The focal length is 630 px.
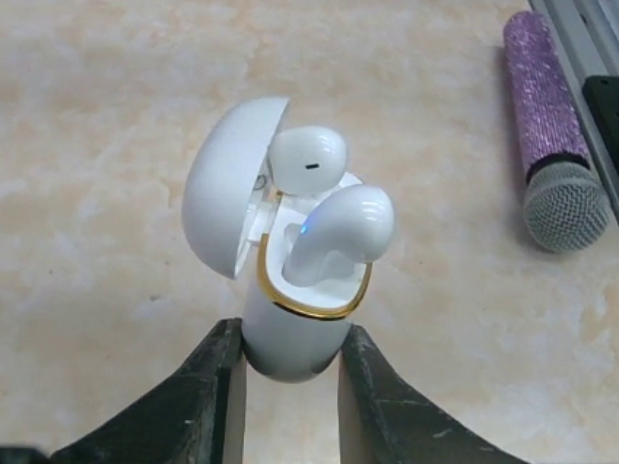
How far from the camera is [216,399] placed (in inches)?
3.77

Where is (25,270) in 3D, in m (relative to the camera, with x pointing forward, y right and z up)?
(0.368, -0.169, -0.023)

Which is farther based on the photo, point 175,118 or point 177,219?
point 175,118

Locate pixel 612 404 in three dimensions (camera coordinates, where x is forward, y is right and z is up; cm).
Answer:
(34.8, 16.7, -9.6)

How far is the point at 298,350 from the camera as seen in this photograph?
12.2cm

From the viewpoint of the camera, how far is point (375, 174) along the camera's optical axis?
446 millimetres

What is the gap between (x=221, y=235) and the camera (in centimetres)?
11.5

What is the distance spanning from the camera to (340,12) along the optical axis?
0.575 meters

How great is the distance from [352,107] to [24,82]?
0.251 metres

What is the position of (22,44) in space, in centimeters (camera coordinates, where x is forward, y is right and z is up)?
(50.6, -23.2, 15.1)

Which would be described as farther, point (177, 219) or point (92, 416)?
point (177, 219)

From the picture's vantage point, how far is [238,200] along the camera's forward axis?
116 millimetres

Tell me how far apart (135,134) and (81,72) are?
8.5 centimetres

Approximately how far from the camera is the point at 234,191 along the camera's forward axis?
0.117 meters

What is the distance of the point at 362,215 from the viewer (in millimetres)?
113

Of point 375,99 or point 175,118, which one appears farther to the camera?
point 375,99

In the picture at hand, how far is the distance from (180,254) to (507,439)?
0.215 meters

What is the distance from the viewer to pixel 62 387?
32.4 centimetres

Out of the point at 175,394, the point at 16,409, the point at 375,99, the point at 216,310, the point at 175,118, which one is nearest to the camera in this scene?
the point at 175,394

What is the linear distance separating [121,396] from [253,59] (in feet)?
0.996

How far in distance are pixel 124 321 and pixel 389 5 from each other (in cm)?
39.2

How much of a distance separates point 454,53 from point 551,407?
12.70 inches

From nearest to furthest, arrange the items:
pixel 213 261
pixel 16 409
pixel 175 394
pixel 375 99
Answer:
pixel 175 394
pixel 213 261
pixel 16 409
pixel 375 99
